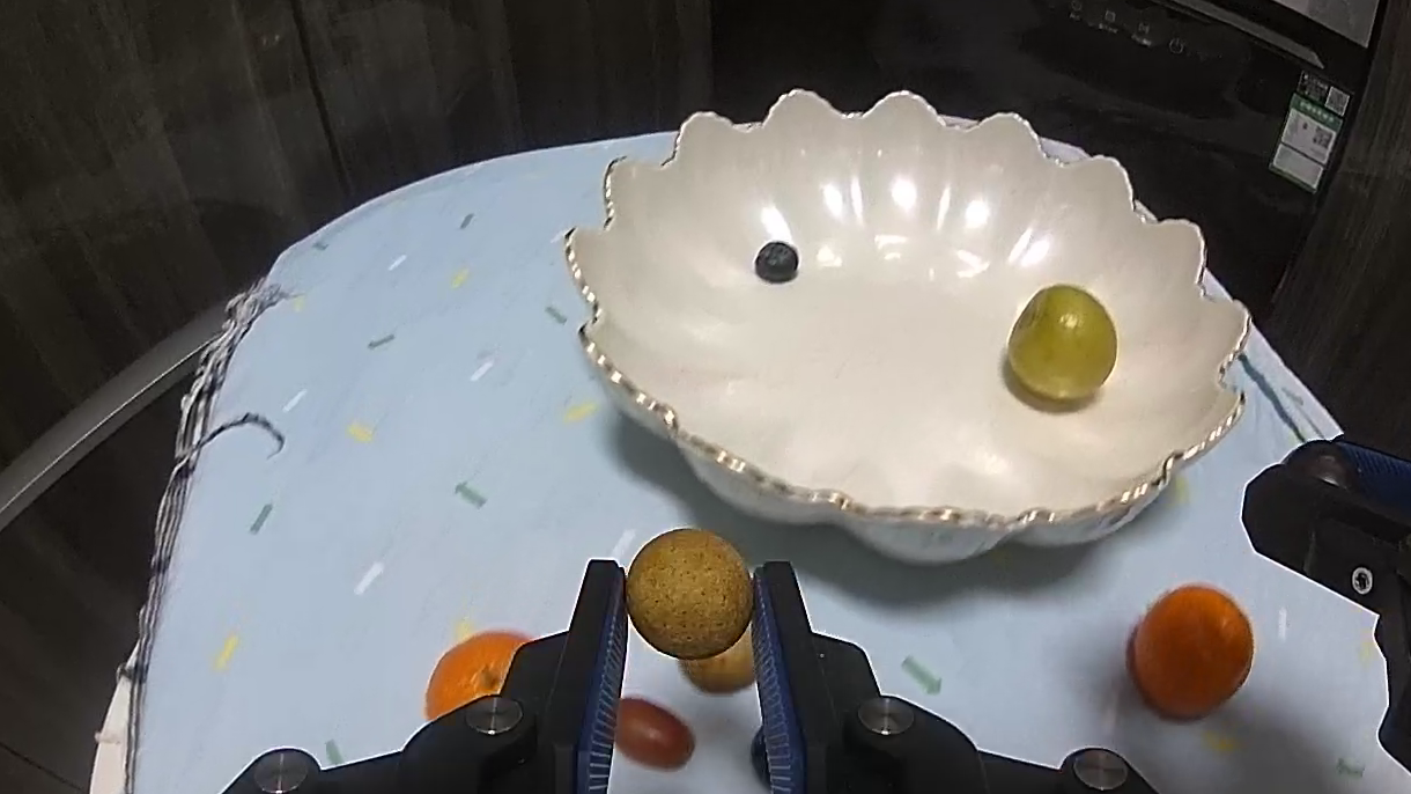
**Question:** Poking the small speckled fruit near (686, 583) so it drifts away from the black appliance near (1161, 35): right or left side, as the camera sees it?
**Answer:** Right.

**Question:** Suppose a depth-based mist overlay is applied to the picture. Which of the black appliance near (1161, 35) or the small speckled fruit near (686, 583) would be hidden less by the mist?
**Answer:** The small speckled fruit.

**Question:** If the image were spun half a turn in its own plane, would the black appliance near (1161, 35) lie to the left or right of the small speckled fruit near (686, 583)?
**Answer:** Left.

